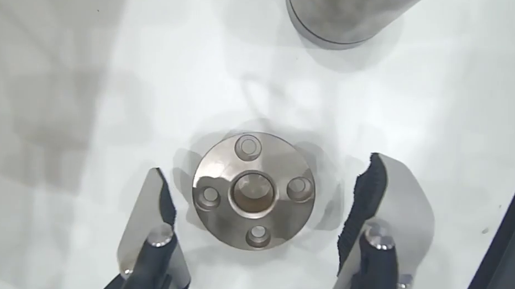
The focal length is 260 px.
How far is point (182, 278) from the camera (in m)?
0.09
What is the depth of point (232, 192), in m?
0.12
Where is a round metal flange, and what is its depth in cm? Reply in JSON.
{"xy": [253, 183], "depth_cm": 11.7}
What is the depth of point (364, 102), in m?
0.13
